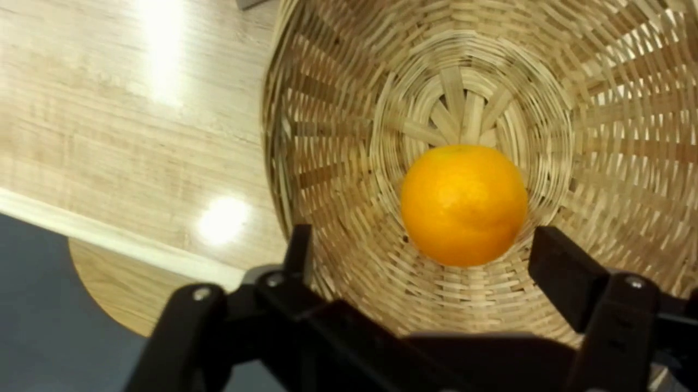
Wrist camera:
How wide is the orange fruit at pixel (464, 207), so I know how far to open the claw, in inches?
Looks like 2.1 in.
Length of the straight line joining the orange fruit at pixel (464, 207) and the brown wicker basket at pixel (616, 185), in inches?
3.0 in or so.
